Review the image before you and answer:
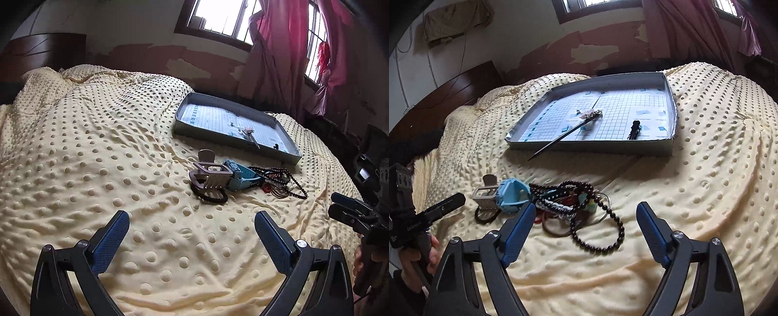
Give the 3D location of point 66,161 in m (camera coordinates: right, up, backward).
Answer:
(-0.156, 0.010, -0.136)

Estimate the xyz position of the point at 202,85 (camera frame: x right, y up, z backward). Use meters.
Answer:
(0.085, 0.698, -1.105)

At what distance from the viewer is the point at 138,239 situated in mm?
116

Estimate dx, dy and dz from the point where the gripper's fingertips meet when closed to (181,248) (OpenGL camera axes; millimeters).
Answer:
(-10, -38, 5)

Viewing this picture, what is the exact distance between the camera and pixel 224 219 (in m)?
0.169

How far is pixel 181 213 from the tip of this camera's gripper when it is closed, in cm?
3.4

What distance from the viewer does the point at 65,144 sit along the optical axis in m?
0.152

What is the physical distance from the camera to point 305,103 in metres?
1.053

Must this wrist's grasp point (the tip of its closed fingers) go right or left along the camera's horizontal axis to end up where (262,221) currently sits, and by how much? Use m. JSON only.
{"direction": "right", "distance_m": 0.052}

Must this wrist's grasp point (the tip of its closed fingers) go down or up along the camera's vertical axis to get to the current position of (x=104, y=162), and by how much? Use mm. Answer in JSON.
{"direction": "up", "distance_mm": 43}

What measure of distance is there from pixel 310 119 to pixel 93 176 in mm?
1622

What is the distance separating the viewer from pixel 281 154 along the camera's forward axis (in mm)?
324

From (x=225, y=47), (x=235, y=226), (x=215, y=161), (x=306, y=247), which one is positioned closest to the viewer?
(x=306, y=247)

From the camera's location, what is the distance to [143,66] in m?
1.002

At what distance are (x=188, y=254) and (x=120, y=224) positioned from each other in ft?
0.226

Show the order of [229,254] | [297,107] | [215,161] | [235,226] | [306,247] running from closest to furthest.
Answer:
[306,247], [229,254], [235,226], [215,161], [297,107]

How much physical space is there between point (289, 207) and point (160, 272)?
0.226 metres

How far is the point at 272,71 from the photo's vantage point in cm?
91.7

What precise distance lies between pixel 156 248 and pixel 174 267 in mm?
23

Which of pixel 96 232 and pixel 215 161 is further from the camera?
pixel 215 161

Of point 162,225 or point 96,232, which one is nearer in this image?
point 96,232

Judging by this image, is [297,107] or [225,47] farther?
[297,107]

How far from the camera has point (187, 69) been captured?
102.9 cm

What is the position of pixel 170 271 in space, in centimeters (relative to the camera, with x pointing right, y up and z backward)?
(-1.9, -8.7, -10.6)

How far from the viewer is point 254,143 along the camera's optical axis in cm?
31.6

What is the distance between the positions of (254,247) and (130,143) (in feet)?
0.727

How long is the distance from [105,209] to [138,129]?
0.170 metres
